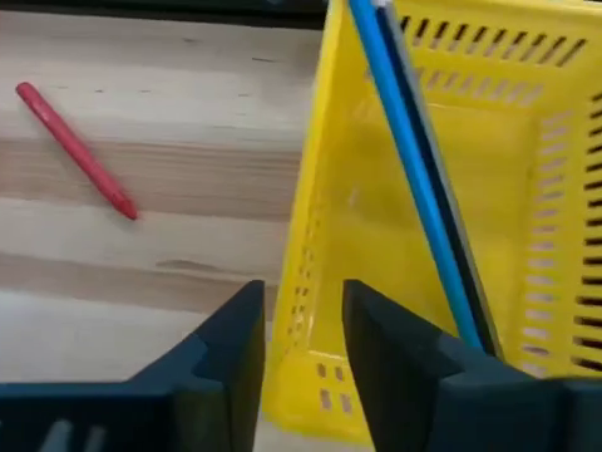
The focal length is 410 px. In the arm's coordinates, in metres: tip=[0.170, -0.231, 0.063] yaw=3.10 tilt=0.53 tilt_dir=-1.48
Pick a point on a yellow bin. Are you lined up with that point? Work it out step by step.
Yellow bin: pixel (563, 226)
Spot straight below the gripper: (306, 296)
Offset right in the image ≈ 0.098 m
Offset up in the image ≈ 0.026 m
Image right, in the arm's axes = (cos(yaw), sin(yaw)) = (cos(3.10), sin(3.10)) = (-0.999, 0.042)
Image up, in the arm's axes = (-sin(yaw), cos(yaw)) = (-0.042, -0.999)
Move = offset right · image right + offset up · image up = 0.098 · (-0.999, 0.042) + 0.026 · (-0.042, -0.999) = (-0.099, -0.022) m
New position = tip + move = (0.170, -0.231) + (-0.099, -0.022) = (0.071, -0.253) m
Distance to move = √((-0.099)² + (-0.022)²) = 0.101 m
Lined up (within 0.02 m)? 0.101 ≥ 0.02, so no
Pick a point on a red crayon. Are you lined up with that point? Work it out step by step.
Red crayon: pixel (75, 148)
Spot straight below the gripper: (306, 296)
Offset right in the image ≈ -0.106 m
Offset up in the image ≈ 0.068 m
Image right, in the arm's axes = (cos(yaw), sin(yaw)) = (cos(3.10), sin(3.10)) = (-0.999, 0.042)
Image up, in the arm's axes = (-sin(yaw), cos(yaw)) = (-0.042, -0.999)
Move = offset right · image right + offset up · image up = -0.106 · (-0.999, 0.042) + 0.068 · (-0.042, -0.999) = (0.103, -0.072) m
New position = tip + move = (0.170, -0.231) + (0.103, -0.072) = (0.273, -0.303) m
Distance to move = √(0.103² + (-0.072)²) = 0.126 m
Lined up (within 0.02 m)? 0.126 ≥ 0.02, so no
